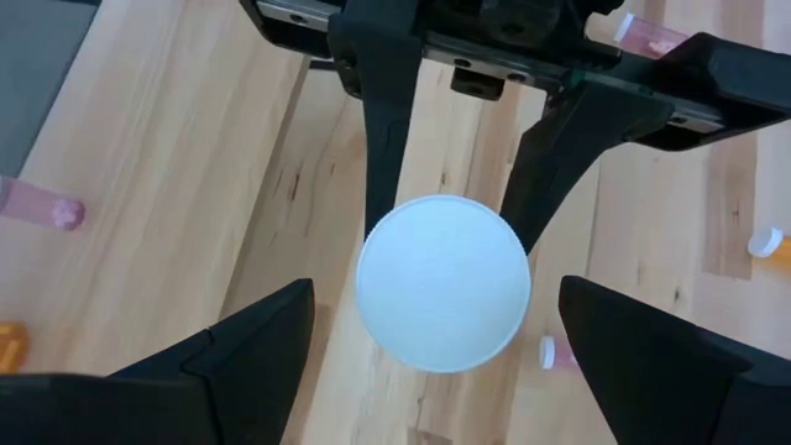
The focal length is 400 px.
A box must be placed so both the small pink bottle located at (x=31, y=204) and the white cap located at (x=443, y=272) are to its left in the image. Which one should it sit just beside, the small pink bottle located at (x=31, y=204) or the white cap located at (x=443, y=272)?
The white cap
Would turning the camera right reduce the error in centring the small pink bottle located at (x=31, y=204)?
No
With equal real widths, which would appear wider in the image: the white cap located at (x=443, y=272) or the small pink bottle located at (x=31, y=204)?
The white cap
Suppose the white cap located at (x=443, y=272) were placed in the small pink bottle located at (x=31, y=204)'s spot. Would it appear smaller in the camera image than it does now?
Yes
